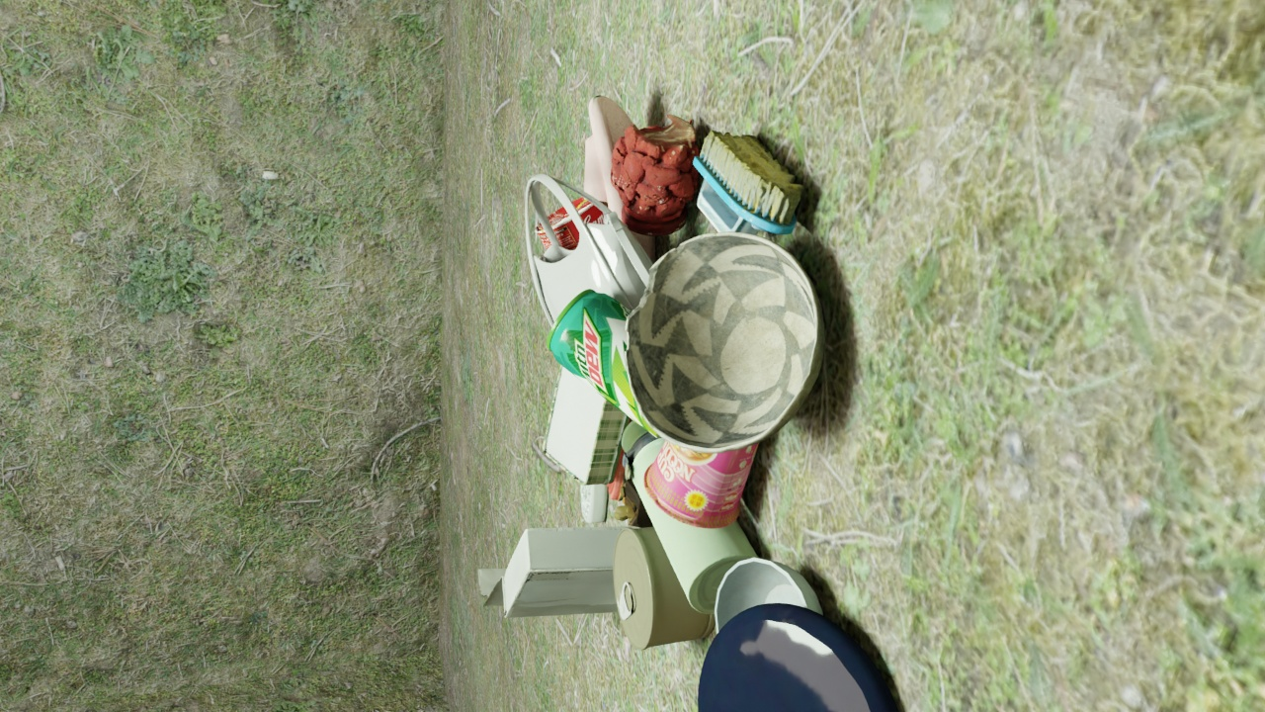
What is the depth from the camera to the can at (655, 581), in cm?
98.0
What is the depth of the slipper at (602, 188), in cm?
102.8
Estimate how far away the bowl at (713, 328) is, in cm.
74.4
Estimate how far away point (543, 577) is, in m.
1.181
